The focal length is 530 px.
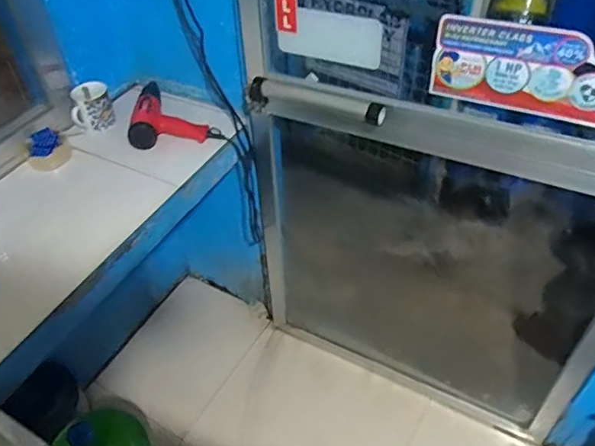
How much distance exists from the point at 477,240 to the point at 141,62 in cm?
151.9

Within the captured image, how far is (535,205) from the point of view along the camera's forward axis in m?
2.16

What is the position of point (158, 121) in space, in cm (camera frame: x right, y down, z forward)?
(-34.1, -24.7, 127.0)

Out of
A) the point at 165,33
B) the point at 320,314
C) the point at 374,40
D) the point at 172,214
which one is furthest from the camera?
the point at 320,314

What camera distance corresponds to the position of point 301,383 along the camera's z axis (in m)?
1.72

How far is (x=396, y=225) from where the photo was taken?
214.2 cm

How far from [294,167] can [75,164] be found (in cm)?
148.0

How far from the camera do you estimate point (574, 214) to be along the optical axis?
2.14 m

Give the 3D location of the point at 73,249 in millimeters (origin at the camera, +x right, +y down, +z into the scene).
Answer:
(-547, 65, 1247)

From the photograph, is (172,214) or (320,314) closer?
(172,214)

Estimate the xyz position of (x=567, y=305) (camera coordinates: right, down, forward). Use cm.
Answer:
(88.1, 27.3, 182.7)

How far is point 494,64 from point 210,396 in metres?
1.27

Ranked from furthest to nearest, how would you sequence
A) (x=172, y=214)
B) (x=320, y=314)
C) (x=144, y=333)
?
(x=320, y=314)
(x=144, y=333)
(x=172, y=214)

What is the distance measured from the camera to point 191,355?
1772mm

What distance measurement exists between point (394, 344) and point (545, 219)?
0.78 m

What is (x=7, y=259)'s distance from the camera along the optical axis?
45.59 inches

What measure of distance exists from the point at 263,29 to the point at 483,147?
52.5cm

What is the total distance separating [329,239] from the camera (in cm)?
217.7

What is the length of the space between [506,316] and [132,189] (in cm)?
138.9

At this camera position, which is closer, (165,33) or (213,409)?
(165,33)

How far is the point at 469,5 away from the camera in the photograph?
1694 mm

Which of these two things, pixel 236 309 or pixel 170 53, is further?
pixel 236 309

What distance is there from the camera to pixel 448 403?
5.421 feet
